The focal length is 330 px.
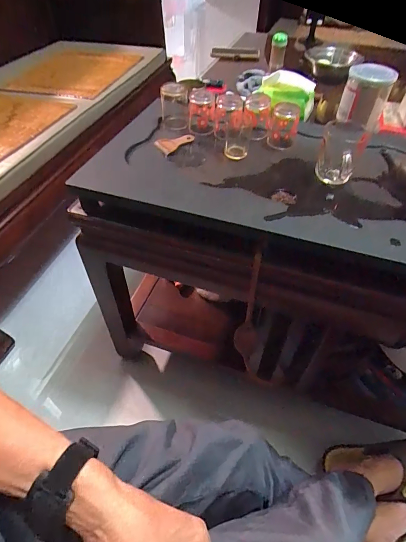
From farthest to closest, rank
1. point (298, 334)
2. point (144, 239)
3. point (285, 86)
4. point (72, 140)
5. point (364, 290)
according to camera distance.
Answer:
point (72, 140)
point (285, 86)
point (298, 334)
point (144, 239)
point (364, 290)

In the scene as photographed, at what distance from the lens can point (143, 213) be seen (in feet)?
1.660

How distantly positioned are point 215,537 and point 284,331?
1.122 feet

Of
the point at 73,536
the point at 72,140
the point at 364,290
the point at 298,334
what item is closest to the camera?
the point at 73,536

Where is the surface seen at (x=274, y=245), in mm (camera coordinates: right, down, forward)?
(104, -37, 480)

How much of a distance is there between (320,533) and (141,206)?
1.507 feet

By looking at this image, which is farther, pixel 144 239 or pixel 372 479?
pixel 372 479

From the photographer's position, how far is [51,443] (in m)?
0.281

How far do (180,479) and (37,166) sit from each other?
83.4cm

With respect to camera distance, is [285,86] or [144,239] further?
[285,86]

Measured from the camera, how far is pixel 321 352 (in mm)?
627

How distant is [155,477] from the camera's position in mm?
397

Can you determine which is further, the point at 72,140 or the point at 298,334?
the point at 72,140

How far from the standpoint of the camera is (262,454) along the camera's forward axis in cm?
48.7

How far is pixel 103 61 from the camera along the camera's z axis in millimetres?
1146

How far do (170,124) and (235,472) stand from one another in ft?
2.085

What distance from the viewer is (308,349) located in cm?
62.2

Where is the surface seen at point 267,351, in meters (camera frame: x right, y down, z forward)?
(0.130, 0.162, 0.663)

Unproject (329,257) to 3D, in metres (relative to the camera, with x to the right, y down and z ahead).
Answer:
(0.176, -0.019, 0.462)

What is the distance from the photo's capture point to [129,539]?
0.819 feet

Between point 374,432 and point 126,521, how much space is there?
689 mm

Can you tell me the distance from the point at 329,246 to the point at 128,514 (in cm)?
37.1

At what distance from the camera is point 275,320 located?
1.944 ft
